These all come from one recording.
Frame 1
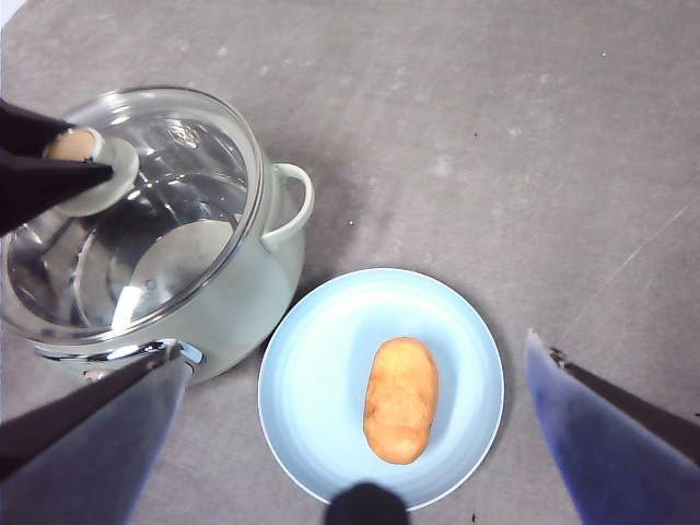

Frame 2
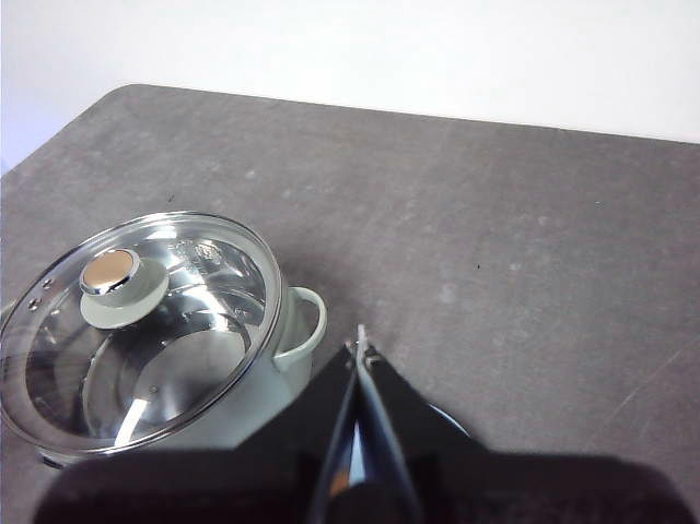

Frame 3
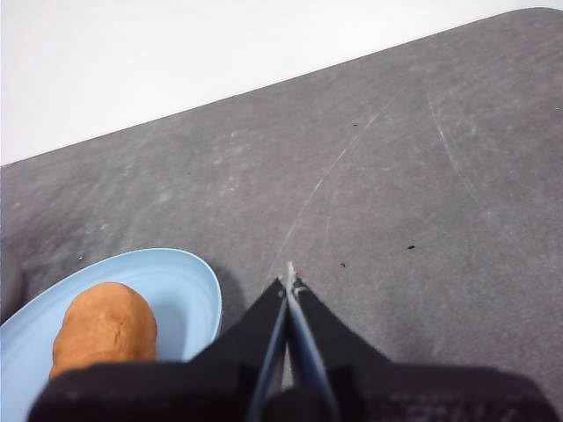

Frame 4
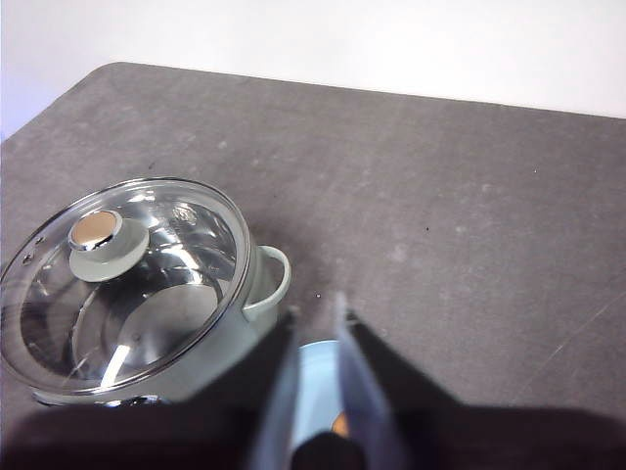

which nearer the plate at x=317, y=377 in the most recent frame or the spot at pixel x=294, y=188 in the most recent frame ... The plate at x=317, y=377 in the most recent frame.
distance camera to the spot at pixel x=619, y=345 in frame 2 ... 48.5 cm.
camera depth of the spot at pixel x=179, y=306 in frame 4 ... 51.8 cm.
